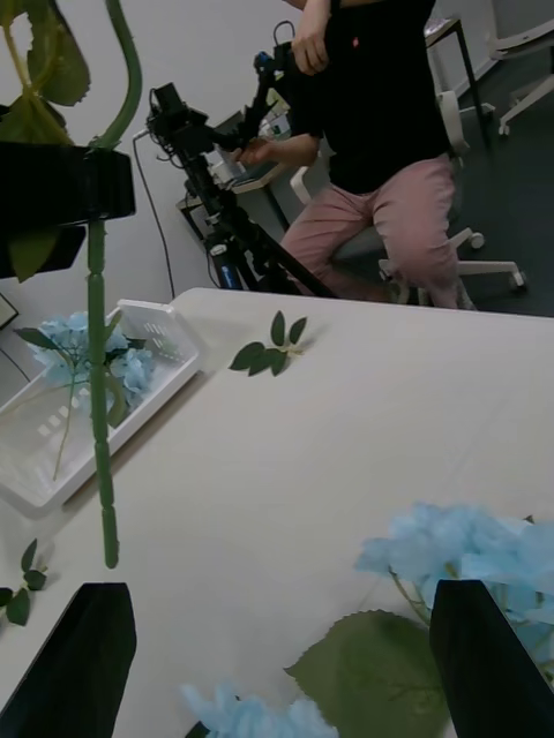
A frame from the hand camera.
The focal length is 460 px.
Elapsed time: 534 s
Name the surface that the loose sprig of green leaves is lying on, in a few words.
A white tabletop
What's the range from the camera to the spot at pixel (79, 270) (cm)? Answer in a sentence.
Its depth is about 237.7 centimetres.
Is the spot at pixel (167, 464) more distant from the camera than 30 centimetres?
yes
Quick one: how much further out is the chair located at (362, 242) than the spot at pixel (140, 555) (cm)? Tell me briefly.
107.7 centimetres more distance.
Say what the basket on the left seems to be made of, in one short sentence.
It seems to be made of plastic.
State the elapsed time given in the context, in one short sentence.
The elapsed time is 534 s.
Need the closer of the spot at pixel (28, 662) and the spot at pixel (152, 38) to the camera. Answer in a sentence.
The spot at pixel (28, 662) is nearer.
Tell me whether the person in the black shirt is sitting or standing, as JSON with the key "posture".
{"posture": "sitting"}
